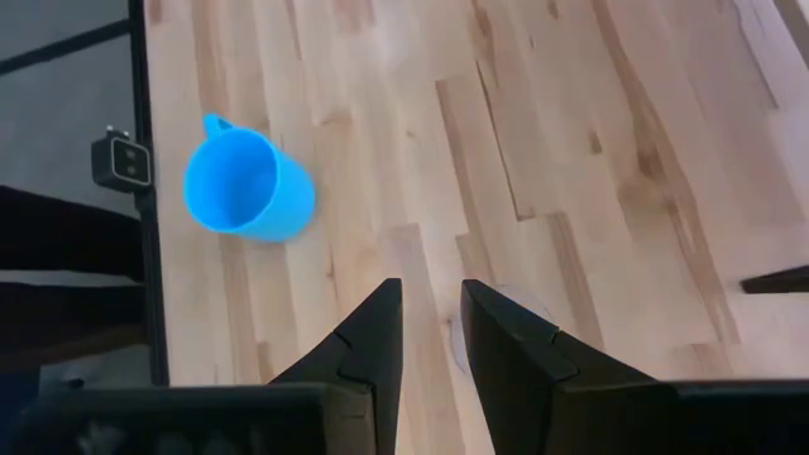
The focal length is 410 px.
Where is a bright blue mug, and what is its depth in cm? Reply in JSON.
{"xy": [248, 188], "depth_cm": 40.2}
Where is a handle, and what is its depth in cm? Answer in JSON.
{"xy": [218, 125], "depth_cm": 35.6}
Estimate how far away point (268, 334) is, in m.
0.394
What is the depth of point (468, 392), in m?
0.352
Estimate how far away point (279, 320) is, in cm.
39.4
